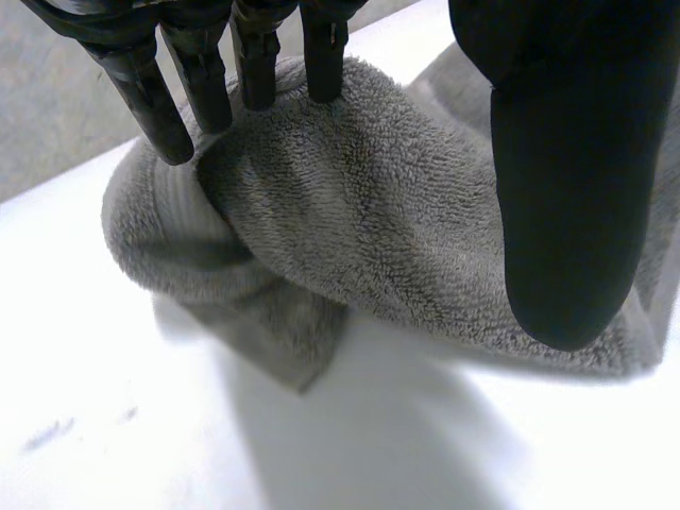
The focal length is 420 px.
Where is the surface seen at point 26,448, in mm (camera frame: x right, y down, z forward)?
(-165, 100, 217)

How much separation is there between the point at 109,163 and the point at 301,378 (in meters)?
0.573

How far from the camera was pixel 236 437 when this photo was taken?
0.606 ft

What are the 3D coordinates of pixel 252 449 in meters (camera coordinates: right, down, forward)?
(-0.038, 0.082, 0.178)

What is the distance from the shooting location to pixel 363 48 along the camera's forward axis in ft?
2.223

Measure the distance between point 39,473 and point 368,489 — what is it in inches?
6.47

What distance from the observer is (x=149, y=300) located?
28.6cm

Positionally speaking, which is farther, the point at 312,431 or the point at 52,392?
the point at 52,392

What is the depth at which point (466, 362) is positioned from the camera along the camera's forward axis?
186 mm

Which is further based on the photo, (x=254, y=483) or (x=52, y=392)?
(x=52, y=392)

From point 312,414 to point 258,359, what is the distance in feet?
0.153

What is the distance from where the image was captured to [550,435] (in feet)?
0.523

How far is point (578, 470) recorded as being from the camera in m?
0.150

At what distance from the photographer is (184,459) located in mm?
184

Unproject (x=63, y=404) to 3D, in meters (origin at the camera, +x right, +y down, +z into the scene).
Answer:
(-0.157, 0.082, 0.234)

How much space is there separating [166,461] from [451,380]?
0.132m

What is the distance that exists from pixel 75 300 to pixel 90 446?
15.6cm

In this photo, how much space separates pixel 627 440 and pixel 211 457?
0.167 meters

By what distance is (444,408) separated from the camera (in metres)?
0.173

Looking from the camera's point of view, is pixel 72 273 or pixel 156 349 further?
pixel 72 273

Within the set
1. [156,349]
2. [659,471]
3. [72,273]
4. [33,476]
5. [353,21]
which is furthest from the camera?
[353,21]

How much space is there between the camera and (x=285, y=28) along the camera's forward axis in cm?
70.9

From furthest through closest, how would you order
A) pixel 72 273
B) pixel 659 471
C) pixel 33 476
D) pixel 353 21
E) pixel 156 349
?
pixel 353 21 > pixel 72 273 > pixel 156 349 > pixel 33 476 > pixel 659 471
